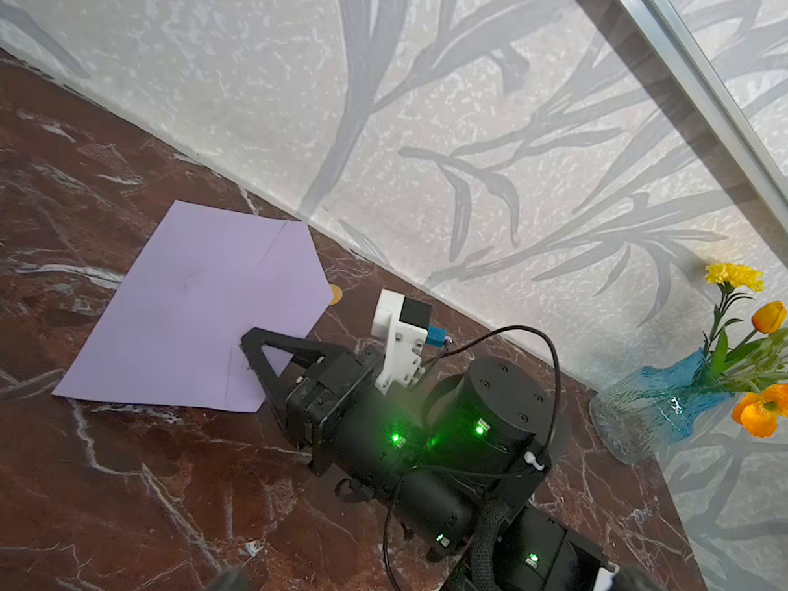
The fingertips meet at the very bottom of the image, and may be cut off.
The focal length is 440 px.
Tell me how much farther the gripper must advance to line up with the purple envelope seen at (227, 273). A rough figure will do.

12in

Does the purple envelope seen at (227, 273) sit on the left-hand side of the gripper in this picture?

yes

